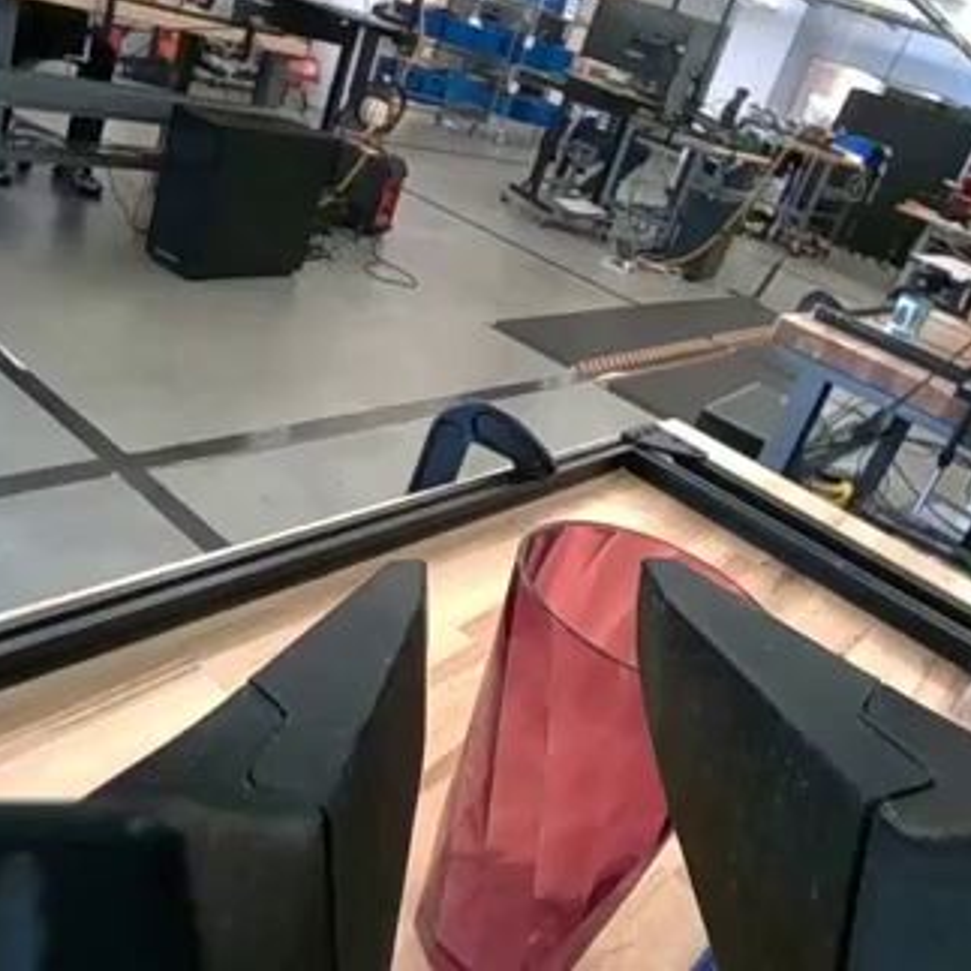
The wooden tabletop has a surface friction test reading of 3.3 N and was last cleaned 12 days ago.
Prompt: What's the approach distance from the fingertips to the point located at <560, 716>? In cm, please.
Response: 14.8cm.

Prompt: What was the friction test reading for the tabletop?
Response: 3.3 N

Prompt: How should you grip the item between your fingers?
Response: Gently, since it may be breakable.

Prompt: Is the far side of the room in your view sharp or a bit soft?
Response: The far side of the room looks a bit soft and blurry, though it is brightly lit.

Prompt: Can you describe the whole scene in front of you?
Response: Two dark gripper fingers reach over a wooden tabletop with a black frame, with a see-through red tumbler-like container between them. Beyond the table is a large workshop or lab with a grey floor marked by dark lines. Workbenches, cables, equipment and shelves of blue bins fill the background.

